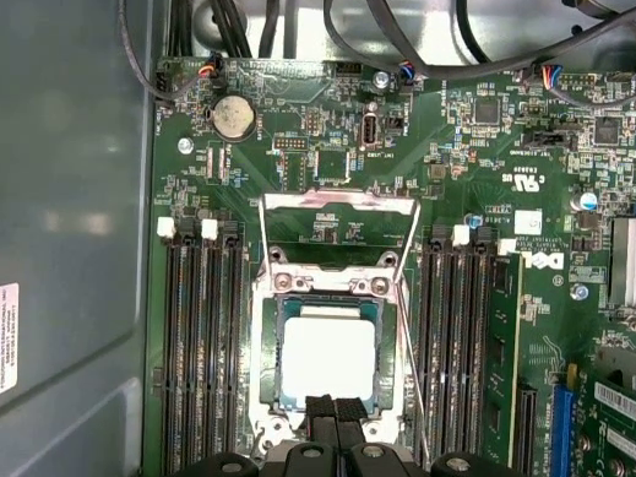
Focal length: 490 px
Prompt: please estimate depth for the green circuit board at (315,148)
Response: 0.236 metres

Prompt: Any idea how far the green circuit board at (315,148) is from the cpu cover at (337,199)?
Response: 0.027 metres

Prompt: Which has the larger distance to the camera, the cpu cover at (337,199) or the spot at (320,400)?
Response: the cpu cover at (337,199)

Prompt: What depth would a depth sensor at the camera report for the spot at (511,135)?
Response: 0.236 metres

